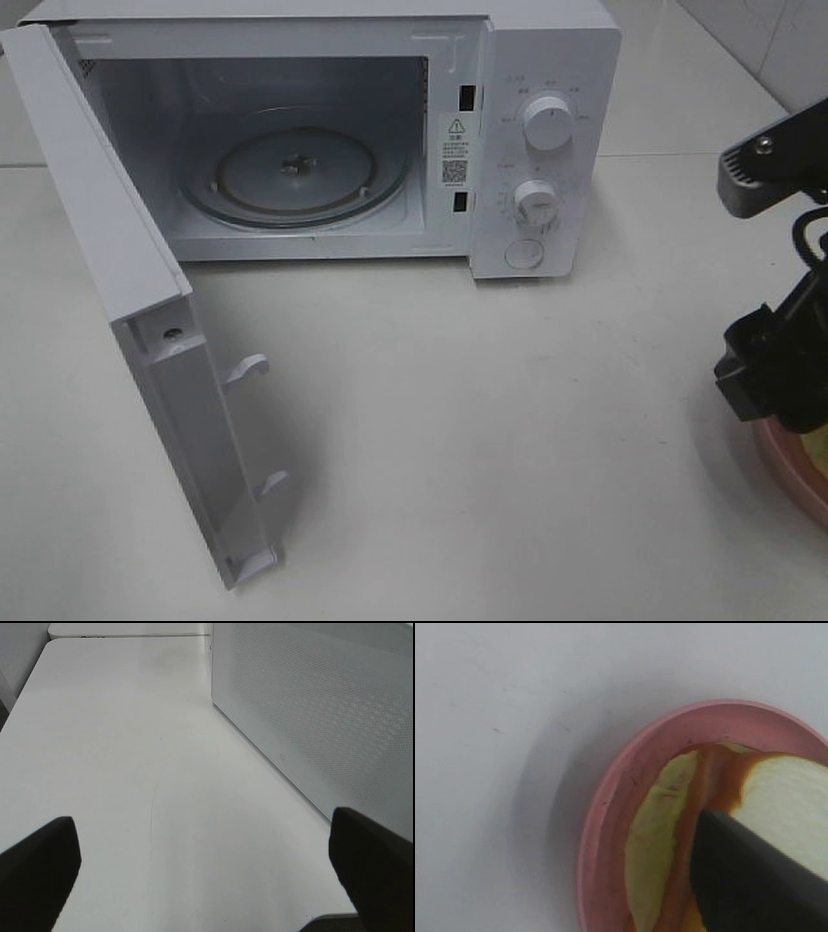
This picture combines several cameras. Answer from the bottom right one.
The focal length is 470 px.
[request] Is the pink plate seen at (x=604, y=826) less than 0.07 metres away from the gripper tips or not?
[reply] No
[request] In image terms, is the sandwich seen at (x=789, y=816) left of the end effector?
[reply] No
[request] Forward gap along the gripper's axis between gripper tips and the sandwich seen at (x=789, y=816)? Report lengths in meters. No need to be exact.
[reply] 0.13
